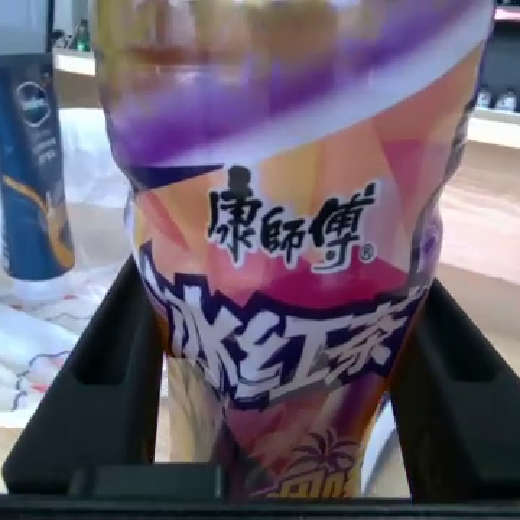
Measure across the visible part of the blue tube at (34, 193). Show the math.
Physical span ~ 18.1 cm
Edge pixels: (25, 55), (40, 280)
Apparent span = sqrt((40 - 25)**2 + (280 - 55)**2) = 225 px
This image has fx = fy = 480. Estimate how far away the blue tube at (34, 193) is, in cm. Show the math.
Distance from the camera = focal length * physical span / apparent span = 480 * 18.1 / 225 = 38.6 cm
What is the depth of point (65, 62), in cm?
57.3
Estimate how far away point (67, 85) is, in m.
0.645
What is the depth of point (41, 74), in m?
0.370
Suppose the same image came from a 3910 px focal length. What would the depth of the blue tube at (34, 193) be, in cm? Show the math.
Distance from the camera = focal length * physical span / apparent span = 3910 * 18.1 / 225 = 314.5 cm
